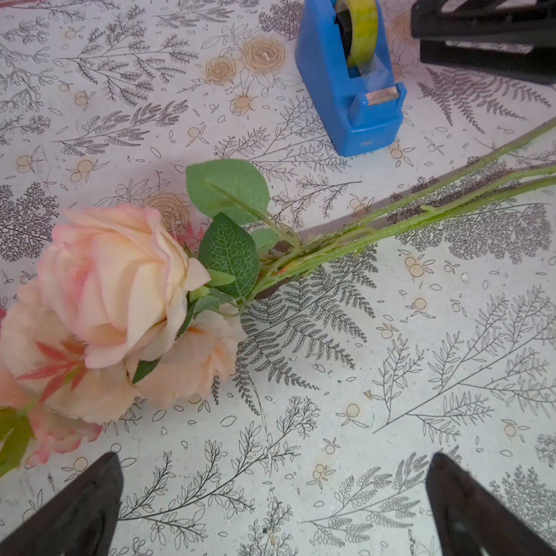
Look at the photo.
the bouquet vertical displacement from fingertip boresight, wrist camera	up 0.020 m
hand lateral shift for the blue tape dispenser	right 0.056 m
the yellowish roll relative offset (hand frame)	right 0.062 m / up 0.138 m / forward 0.204 m
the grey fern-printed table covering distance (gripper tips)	0.210 m
